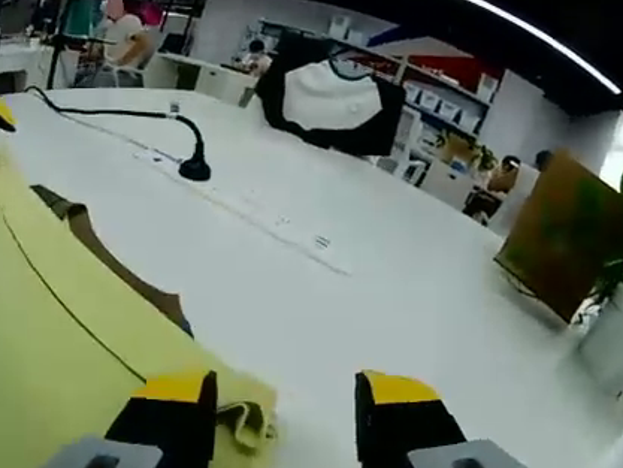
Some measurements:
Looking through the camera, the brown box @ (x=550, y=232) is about 463 millimetres away.
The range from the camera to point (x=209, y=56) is 5354 millimetres.
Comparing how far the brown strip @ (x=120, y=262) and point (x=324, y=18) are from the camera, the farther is point (x=324, y=18).
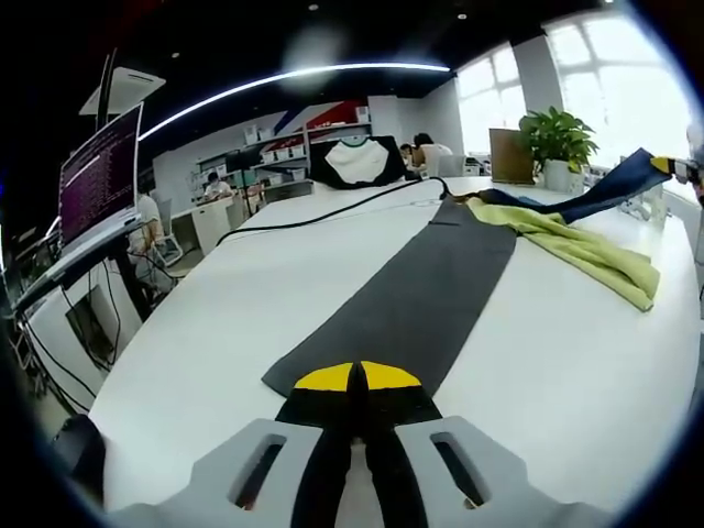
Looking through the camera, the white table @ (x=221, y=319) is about 179 millimetres away.
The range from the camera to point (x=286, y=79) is 3189 millimetres.
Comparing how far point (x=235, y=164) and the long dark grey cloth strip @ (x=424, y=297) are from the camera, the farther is point (x=235, y=164).
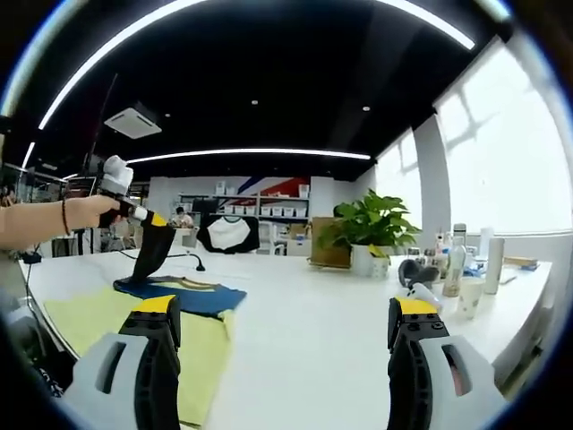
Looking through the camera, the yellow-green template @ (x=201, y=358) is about 179 millimetres away.
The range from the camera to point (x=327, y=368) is 181 millimetres.
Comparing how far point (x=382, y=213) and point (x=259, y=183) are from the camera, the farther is point (x=259, y=183).
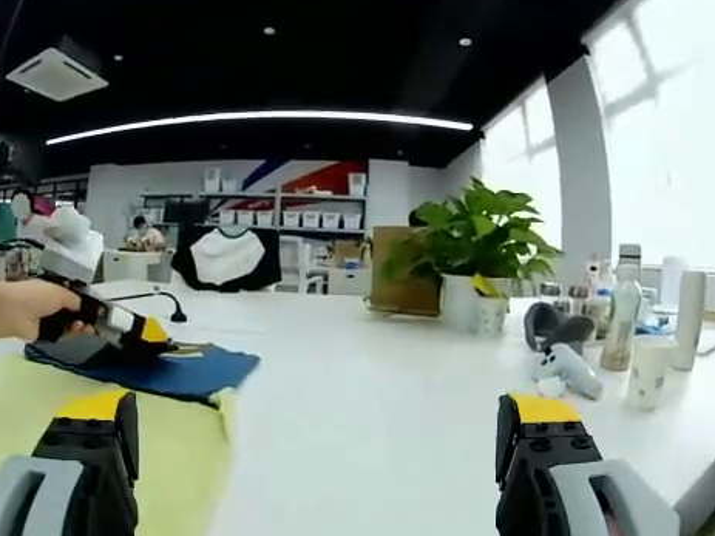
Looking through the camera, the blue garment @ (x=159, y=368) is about 355 millimetres away.
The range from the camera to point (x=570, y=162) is 2211 millimetres.
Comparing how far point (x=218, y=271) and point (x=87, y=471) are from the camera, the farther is point (x=218, y=271).
